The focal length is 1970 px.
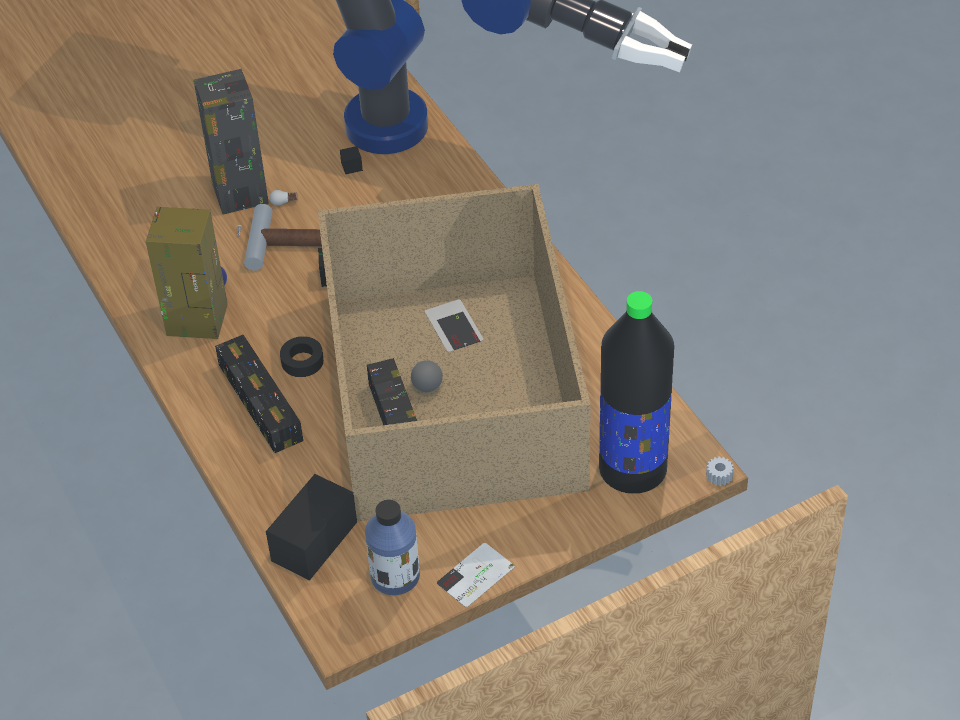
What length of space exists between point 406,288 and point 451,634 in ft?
2.259

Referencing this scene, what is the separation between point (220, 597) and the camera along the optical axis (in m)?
3.248

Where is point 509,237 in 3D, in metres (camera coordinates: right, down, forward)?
(0.041, -0.169, 2.721)

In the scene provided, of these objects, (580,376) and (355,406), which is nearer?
(580,376)

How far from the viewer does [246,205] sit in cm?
289.3

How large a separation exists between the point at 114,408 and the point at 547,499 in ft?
4.136

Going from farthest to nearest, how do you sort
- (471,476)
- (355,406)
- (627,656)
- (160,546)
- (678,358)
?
1. (678,358)
2. (160,546)
3. (355,406)
4. (471,476)
5. (627,656)

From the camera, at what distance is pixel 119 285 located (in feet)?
9.193

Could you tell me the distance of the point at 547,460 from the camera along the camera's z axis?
8.095 feet

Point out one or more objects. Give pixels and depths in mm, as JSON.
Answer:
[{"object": "box", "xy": [311, 526], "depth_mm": 2422}, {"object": "bottle", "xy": [392, 549], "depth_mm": 2358}]

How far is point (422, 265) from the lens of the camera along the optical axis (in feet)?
8.980

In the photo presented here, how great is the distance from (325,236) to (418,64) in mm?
1609

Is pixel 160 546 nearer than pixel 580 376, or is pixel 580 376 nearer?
pixel 580 376

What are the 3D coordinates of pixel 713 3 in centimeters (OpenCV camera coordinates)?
(50.4, -77.0, 425.6)

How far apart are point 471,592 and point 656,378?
0.350m

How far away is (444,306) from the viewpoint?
9.015 ft

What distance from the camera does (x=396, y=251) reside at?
2.710 meters

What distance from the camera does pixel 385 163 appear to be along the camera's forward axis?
2956 millimetres
